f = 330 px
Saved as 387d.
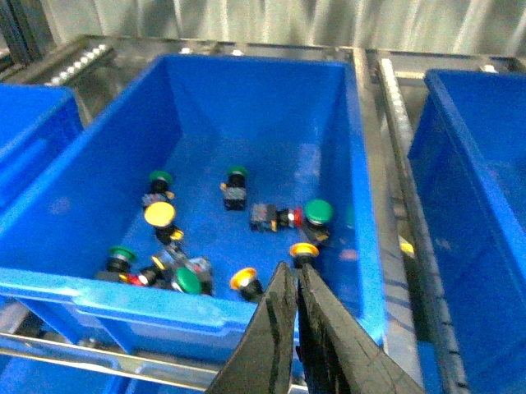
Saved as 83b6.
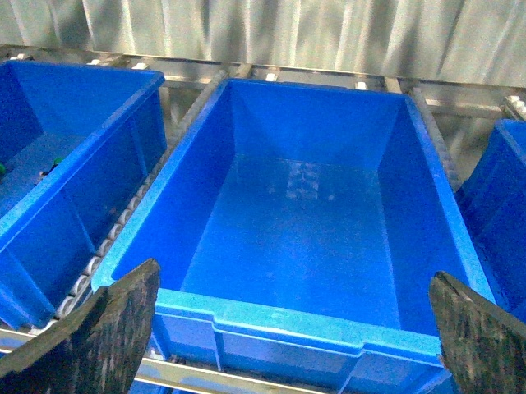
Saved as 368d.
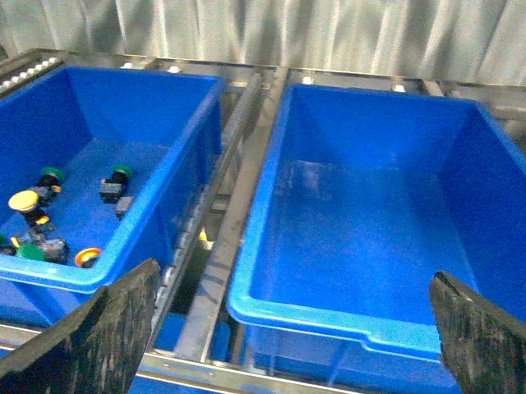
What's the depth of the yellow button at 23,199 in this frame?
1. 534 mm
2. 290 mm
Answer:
1.
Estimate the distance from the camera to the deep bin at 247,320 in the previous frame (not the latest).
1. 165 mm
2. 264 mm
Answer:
2.
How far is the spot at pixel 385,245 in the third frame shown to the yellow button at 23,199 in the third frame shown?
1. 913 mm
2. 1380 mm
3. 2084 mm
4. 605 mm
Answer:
4.
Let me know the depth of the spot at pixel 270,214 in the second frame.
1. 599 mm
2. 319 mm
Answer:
1.
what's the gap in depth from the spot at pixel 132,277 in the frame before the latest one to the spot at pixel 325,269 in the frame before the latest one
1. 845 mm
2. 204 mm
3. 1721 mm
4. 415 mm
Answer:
4.
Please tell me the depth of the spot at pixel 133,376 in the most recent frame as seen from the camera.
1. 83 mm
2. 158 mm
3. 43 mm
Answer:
1.
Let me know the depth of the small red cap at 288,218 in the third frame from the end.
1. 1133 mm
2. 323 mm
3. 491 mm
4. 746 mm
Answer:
3.
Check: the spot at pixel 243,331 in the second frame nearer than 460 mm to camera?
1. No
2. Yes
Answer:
2.
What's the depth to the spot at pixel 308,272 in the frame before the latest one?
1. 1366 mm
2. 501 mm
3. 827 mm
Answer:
2.
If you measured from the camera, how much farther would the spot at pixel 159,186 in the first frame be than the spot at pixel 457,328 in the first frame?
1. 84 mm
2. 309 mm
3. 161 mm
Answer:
3.
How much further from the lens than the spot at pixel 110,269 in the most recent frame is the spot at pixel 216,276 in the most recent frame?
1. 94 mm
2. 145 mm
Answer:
2.
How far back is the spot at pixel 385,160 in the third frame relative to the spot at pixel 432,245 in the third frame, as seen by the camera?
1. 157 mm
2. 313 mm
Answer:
1.
